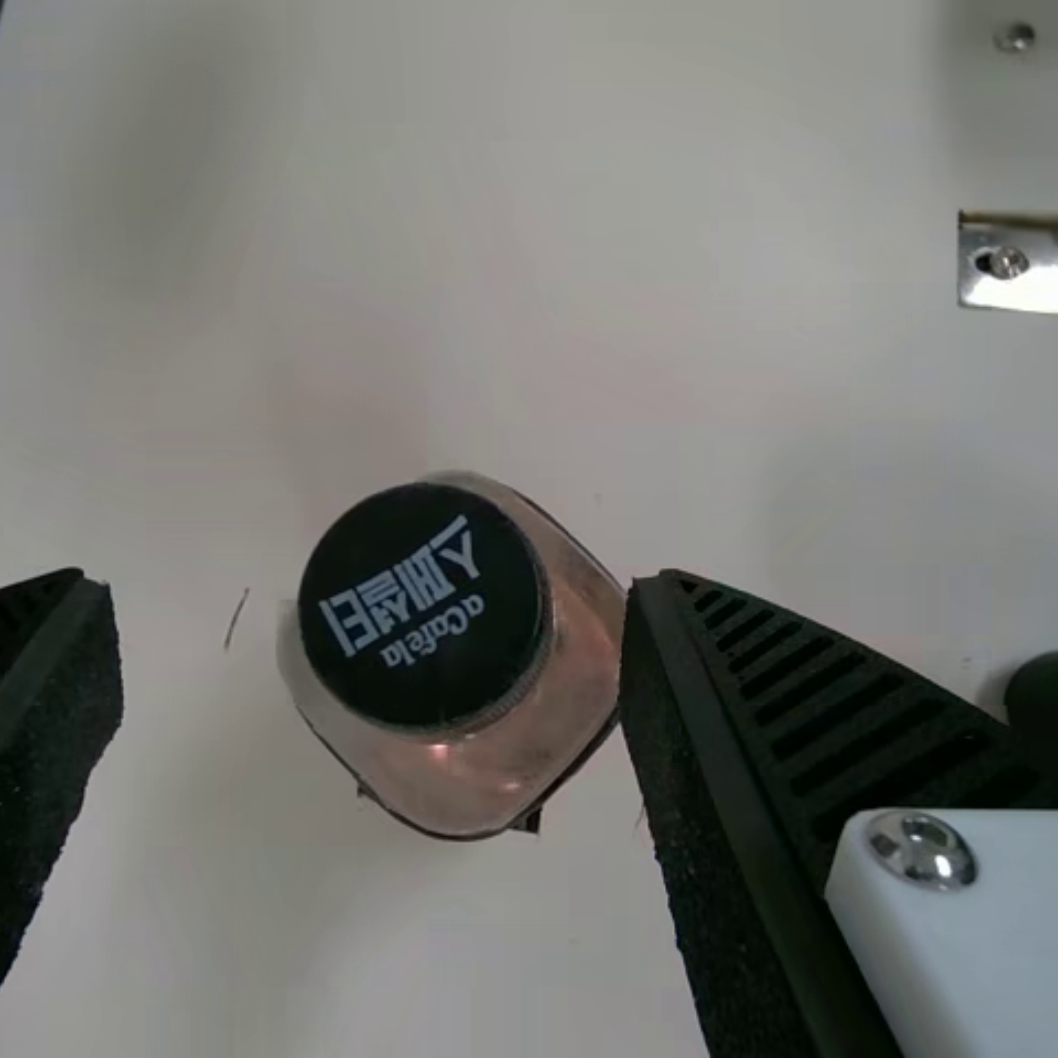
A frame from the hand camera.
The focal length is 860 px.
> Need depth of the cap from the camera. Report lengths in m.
0.135 m
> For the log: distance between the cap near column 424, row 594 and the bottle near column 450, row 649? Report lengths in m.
0.010 m
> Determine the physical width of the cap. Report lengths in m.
0.040 m
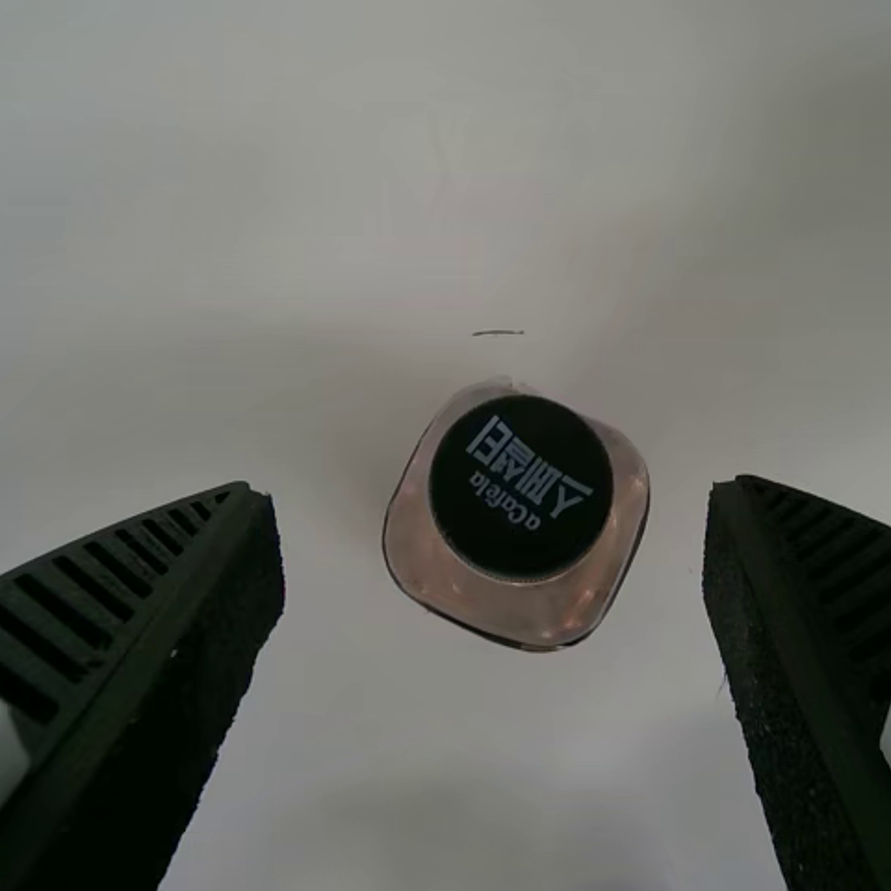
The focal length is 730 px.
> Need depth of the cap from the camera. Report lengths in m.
0.158 m
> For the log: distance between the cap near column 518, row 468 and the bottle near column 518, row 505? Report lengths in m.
0.008 m
